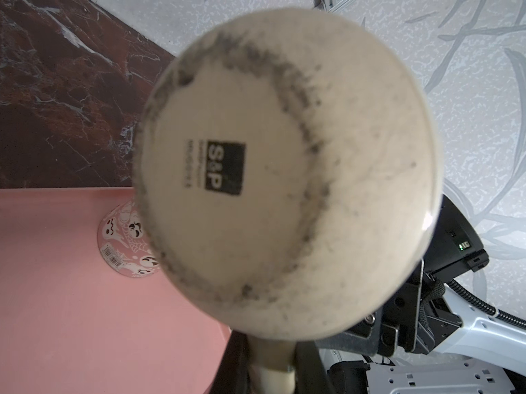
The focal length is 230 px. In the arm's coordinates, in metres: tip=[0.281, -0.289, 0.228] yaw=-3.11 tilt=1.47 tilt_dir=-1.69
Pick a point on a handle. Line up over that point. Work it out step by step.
Handle: pixel (271, 376)
Spot straight below the gripper: below the image
Gap right in the image ≈ -0.015 m
Gap up in the image ≈ -0.020 m (as if seen from straight overhead; perspective puts the point's pixel above the landing spot)
Image right, in the arm's axes = (cos(yaw), sin(yaw)) = (cos(-3.11), sin(-3.11)) = (-1.000, -0.032)
Image up, in the arm's axes = (-sin(yaw), cos(yaw)) = (0.032, -1.000)
Move = gap right × image right + gap up × image up = -0.015 × (-1.000, -0.032) + (-0.020) × (0.032, -1.000) = (0.014, 0.020) m
Goal = tip + move = (0.281, -0.289) + (0.014, 0.020) = (0.295, -0.269) m
Distance to move = √(0.014² + 0.020²) = 0.024 m
Lined up already (within 0.02 m)? 0.024 ≥ 0.02, so no
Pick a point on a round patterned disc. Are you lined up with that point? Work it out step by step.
Round patterned disc: pixel (122, 241)
Spot straight below the gripper: below the image
Gap right in the image ≈ -0.025 m
Gap up in the image ≈ 0.120 m
Image right, in the arm's axes = (cos(yaw), sin(yaw)) = (cos(-3.11), sin(-3.11)) = (-1.000, -0.032)
Image up, in the arm's axes = (-sin(yaw), cos(yaw)) = (0.032, -1.000)
Move = gap right × image right + gap up × image up = -0.025 × (-1.000, -0.032) + 0.120 × (0.032, -1.000) = (0.029, -0.119) m
Goal = tip + move = (0.281, -0.289) + (0.029, -0.119) = (0.310, -0.408) m
Distance to move = √(0.029² + (-0.119)²) = 0.122 m
Lined up (within 0.02 m)? 0.122 ≥ 0.02, so no
